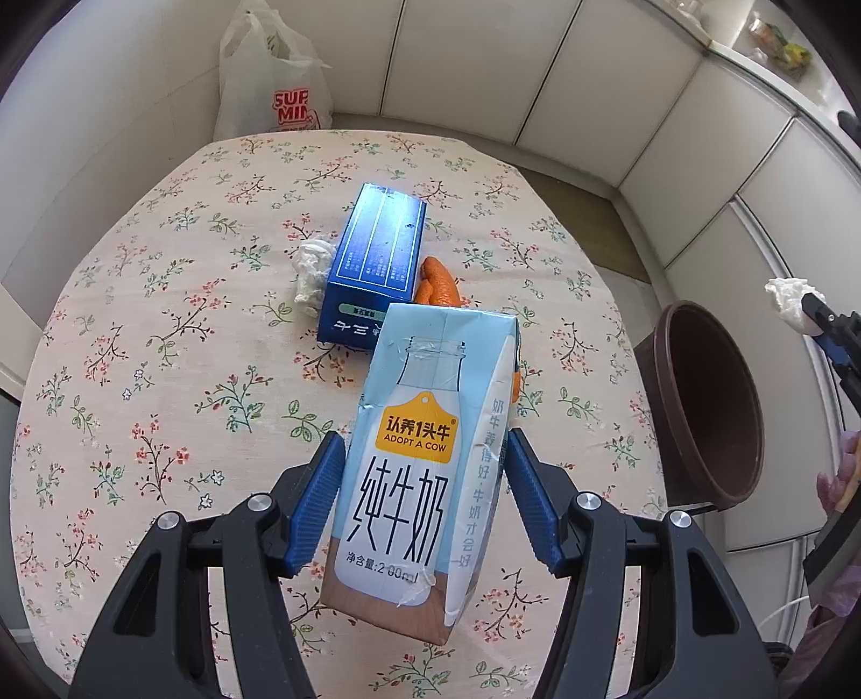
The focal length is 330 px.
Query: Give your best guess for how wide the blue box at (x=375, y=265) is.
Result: 5.7 centimetres.
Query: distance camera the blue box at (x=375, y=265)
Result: 21.3 centimetres.
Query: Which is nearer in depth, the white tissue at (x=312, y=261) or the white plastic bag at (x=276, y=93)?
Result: The white tissue.
